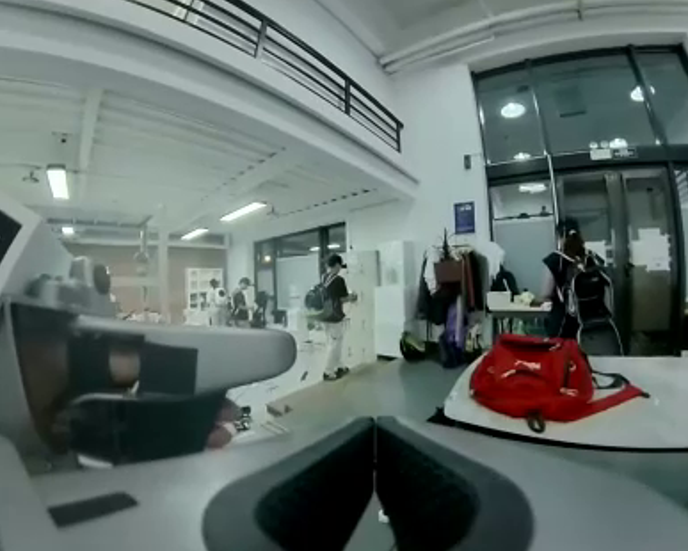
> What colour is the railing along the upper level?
The railing is black.
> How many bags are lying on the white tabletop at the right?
Just one
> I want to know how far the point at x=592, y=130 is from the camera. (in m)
2.55 meters
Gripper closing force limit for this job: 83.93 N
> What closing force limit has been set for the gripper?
83.93 N
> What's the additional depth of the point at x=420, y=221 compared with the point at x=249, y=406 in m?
1.18 meters
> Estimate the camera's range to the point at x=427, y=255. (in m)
3.40 meters
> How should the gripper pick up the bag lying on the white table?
Grip it by a strap or a fold of fabric and lift slowly, since it is soft and may shift as it rises.
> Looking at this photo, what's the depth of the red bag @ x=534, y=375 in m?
0.64 meters
